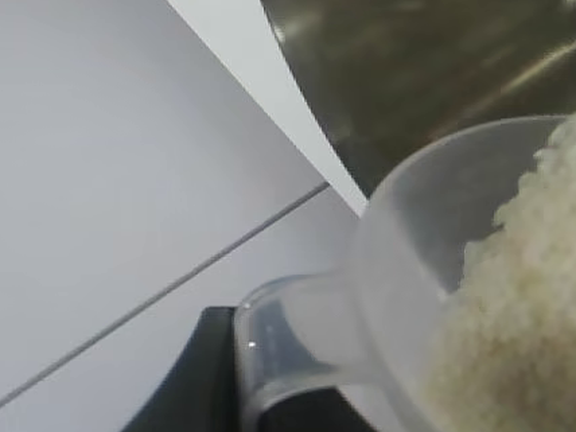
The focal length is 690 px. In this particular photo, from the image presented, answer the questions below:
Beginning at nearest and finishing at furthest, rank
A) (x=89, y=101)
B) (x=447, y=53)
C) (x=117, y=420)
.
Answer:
(x=447, y=53)
(x=117, y=420)
(x=89, y=101)

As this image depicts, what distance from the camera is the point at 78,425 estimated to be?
477 millimetres

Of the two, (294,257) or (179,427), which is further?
(294,257)

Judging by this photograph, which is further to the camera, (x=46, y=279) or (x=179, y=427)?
(x=46, y=279)

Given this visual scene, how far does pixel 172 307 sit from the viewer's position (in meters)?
0.518

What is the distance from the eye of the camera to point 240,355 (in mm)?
104

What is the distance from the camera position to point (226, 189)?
0.564m

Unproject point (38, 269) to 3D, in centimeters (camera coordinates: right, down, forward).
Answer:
(-19.0, 4.1, 52.4)

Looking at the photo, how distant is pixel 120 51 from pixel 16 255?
0.686 feet

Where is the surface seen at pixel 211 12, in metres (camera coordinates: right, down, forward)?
(-0.052, -0.138, 0.467)

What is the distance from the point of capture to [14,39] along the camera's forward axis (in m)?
0.615

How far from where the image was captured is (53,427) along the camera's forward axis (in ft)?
1.564

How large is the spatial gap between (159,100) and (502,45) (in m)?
0.439

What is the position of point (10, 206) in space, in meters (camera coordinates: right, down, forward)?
(-0.221, -0.007, 0.545)

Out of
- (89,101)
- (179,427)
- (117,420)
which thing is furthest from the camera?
(89,101)

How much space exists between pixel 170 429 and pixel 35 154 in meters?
0.530

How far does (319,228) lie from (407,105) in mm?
349

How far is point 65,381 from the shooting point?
0.491 m

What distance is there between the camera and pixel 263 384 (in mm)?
94

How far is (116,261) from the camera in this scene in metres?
0.531

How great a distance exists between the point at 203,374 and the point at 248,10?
36.0cm

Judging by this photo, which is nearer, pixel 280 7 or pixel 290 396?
pixel 290 396
